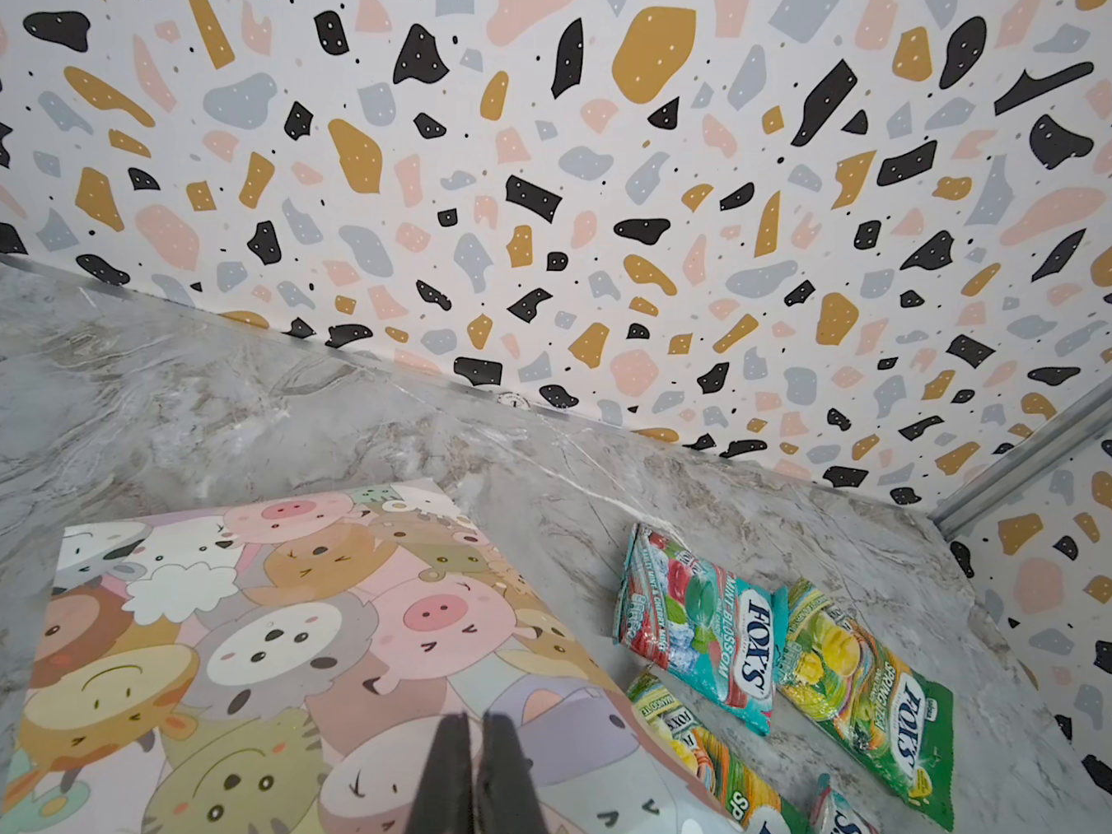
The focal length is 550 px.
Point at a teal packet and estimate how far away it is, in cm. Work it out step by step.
Location: (700, 622)
Endpoints: (621, 589), (778, 665)
Size in pixels = sqrt((778 - 621)^2 + (665 - 589)^2) = 174 px
Actual size ≈ 14.4 cm
Distance from the camera = focal length * actual size / size in pixels = 550 * 14.4 / 174 = 45.5 cm
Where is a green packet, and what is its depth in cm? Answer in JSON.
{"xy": [886, 710], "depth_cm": 46.9}
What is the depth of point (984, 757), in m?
0.504
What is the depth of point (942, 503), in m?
0.752
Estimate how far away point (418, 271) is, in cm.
55.9
